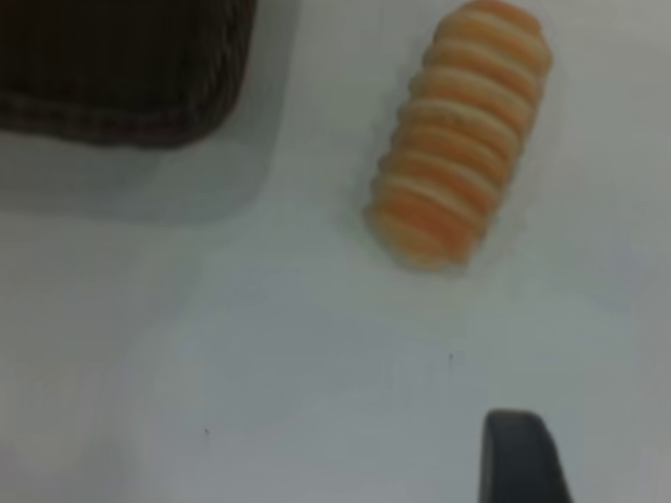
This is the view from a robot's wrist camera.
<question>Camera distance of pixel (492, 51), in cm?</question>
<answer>That's 44.7 cm.</answer>
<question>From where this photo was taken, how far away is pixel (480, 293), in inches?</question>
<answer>Looks like 17.2 in.</answer>
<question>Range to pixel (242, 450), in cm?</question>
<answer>Close to 41.1 cm.</answer>
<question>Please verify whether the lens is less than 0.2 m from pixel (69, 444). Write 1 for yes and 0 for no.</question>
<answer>0</answer>
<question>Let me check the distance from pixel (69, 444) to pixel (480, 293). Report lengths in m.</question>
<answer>Just about 0.204 m.</answer>
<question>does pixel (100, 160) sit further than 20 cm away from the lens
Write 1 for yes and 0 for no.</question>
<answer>1</answer>
